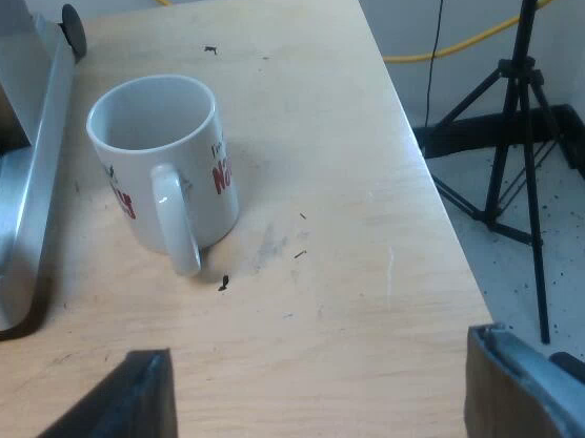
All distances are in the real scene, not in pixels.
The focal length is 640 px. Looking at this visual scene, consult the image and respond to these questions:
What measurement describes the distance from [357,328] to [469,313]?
70 millimetres

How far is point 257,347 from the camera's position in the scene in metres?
0.39

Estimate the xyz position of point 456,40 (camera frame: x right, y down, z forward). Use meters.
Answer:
(0.342, -0.374, 1.356)

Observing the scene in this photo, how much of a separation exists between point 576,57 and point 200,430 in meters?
1.39

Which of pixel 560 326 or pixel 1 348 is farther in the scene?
pixel 560 326

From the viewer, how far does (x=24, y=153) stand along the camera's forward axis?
463 millimetres

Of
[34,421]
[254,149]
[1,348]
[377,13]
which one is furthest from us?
[377,13]

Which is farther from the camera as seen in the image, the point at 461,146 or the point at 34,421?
the point at 461,146

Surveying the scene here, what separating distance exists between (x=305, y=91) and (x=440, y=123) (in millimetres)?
956

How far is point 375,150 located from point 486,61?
100.6 cm

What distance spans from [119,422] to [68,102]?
1.699ft

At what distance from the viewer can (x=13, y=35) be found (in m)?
0.48

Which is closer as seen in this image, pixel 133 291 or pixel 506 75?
pixel 133 291

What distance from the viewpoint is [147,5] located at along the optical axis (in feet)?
3.90

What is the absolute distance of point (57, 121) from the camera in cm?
52.2

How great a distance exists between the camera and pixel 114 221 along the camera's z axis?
48.4 cm

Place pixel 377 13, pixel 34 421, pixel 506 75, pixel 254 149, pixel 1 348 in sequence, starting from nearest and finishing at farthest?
pixel 34 421
pixel 1 348
pixel 254 149
pixel 506 75
pixel 377 13

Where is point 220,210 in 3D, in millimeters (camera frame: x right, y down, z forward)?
(-49, -6, 443)

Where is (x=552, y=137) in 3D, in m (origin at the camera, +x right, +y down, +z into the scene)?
(0.628, -0.198, 1.554)

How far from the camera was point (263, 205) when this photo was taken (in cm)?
48.2

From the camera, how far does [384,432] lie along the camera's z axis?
0.35 m

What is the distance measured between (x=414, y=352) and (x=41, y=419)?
0.22 metres

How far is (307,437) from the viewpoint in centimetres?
34.8
